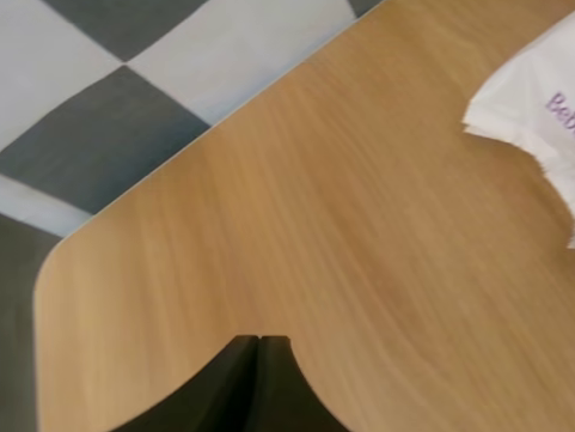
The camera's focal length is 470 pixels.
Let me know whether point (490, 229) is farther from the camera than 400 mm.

no

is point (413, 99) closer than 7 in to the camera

no

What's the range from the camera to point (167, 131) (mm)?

412 mm

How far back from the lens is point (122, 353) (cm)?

37.2 cm

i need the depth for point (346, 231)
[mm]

305 mm

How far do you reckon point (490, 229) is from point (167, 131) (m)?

0.280 m

